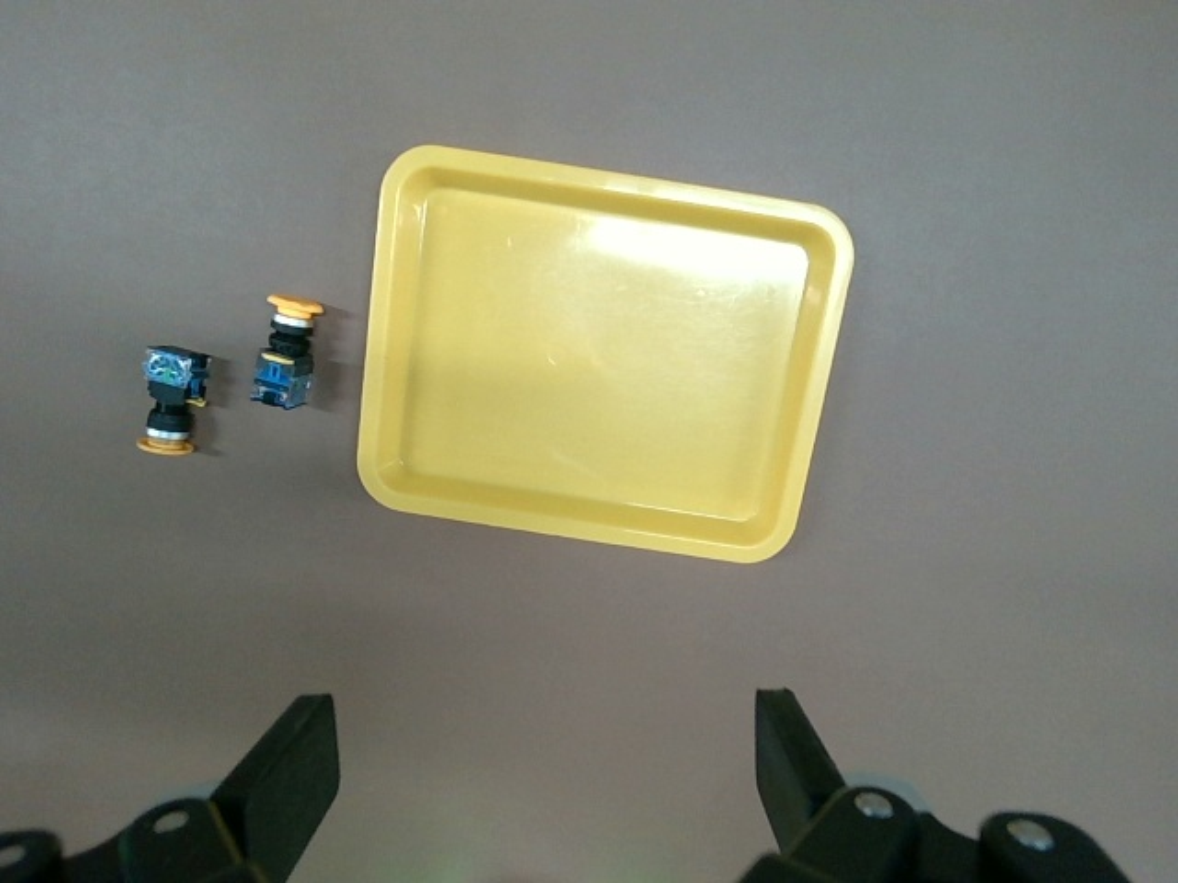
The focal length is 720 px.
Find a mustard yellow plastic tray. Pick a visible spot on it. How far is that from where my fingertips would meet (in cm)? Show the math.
Where the fingertips would meet: pixel (546, 703), depth ≈ 16.4 cm
Mustard yellow plastic tray: pixel (602, 344), depth ≈ 53.5 cm
Ahead = object depth - fingertip depth = 53.5 - 16.4 = 37.1 cm
Right of the fingertips ≈ 1.8 cm
Down from the fingertips ≈ -13.4 cm
Total distance = √(ahead² + right² + down²) = √(37.1² + 1.8² + (-13.4)²) = 39.5 cm
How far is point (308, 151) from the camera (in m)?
0.513
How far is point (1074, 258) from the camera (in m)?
0.510
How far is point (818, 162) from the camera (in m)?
0.503
